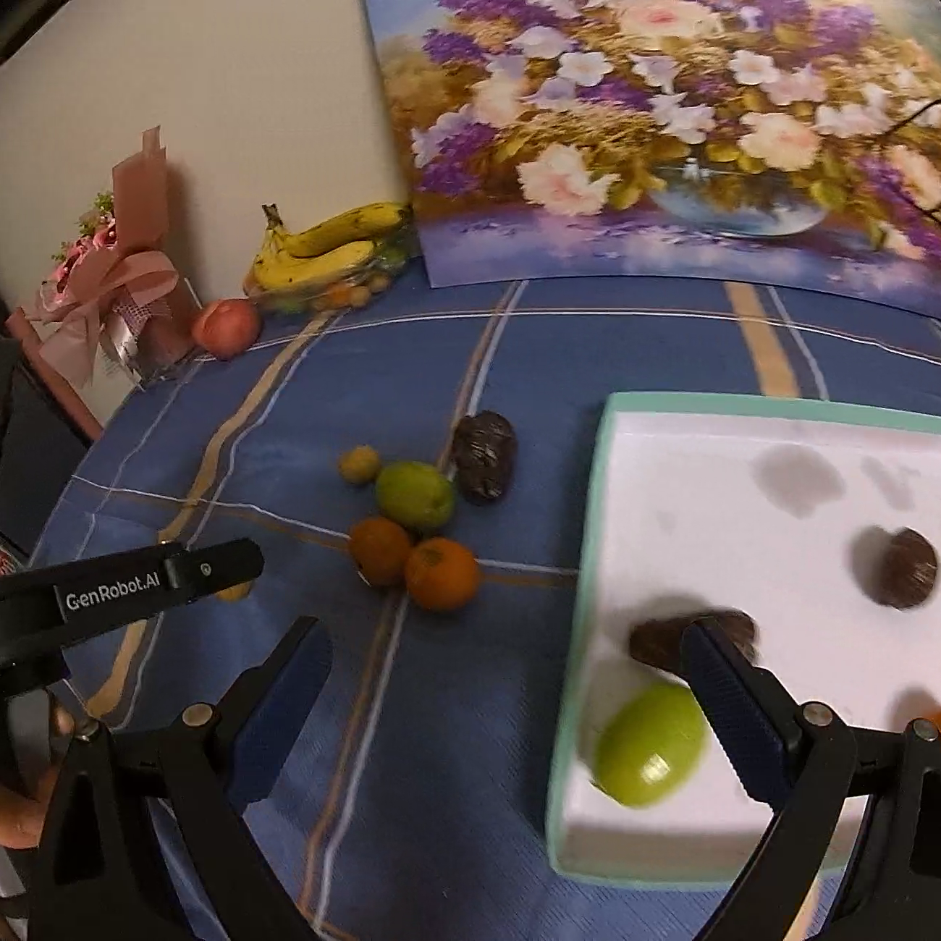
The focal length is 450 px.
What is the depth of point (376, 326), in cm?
39.2
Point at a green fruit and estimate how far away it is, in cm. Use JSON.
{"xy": [651, 746], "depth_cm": 12.8}
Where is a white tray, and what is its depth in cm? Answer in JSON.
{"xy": [756, 504], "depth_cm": 20.6}
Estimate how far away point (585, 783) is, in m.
0.152
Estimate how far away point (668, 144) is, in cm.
26.6
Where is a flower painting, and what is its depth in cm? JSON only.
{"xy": [640, 132], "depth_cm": 26.5}
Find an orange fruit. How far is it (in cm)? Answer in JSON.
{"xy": [442, 573], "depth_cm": 19.7}
